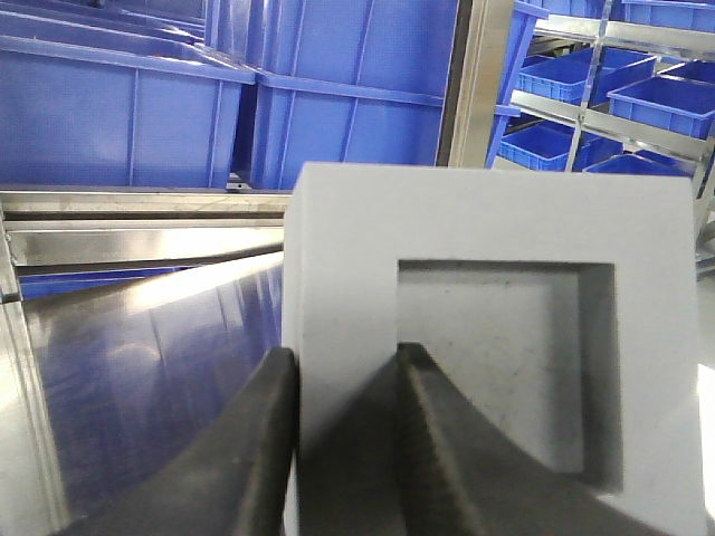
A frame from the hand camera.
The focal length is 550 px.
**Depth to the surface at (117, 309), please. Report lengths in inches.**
22.3 inches

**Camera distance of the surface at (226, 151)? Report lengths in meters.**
0.734 meters

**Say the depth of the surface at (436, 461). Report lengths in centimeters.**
7.3 centimeters

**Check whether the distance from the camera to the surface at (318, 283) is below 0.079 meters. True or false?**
false

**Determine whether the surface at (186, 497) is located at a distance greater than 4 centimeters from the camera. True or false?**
true

